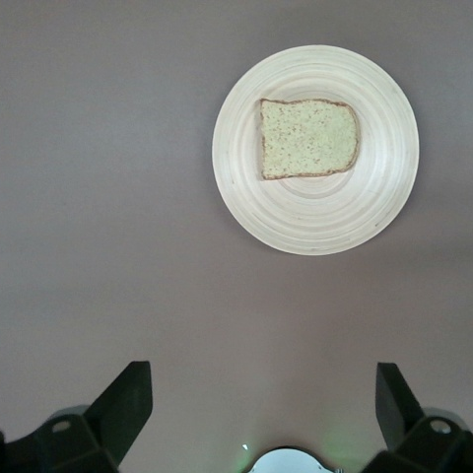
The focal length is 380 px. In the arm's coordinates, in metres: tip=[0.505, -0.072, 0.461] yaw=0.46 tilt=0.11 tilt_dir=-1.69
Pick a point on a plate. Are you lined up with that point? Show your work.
Plate: at (314, 221)
Where the gripper would land: (298, 230)
Gap right in the image ≈ 0.026 m
Gap up in the image ≈ 0.014 m
Image right, in the arm's axes = (cos(yaw), sin(yaw)) = (cos(0.46), sin(0.46)) = (0.896, 0.444)
Image up, in the arm's axes = (-sin(yaw), cos(yaw)) = (-0.444, 0.896)
Move = gap right · image right + gap up · image up = 0.026 · (0.896, 0.444) + 0.014 · (-0.444, 0.896) = (0.017, 0.024) m
Goal = tip + move = (0.505, -0.072) + (0.017, 0.024) = (0.522, -0.048) m
Length of the move = √(0.017² + 0.024²) = 0.029 m
Lined up (within 0.02 m)? 0.029 ≥ 0.02, so no
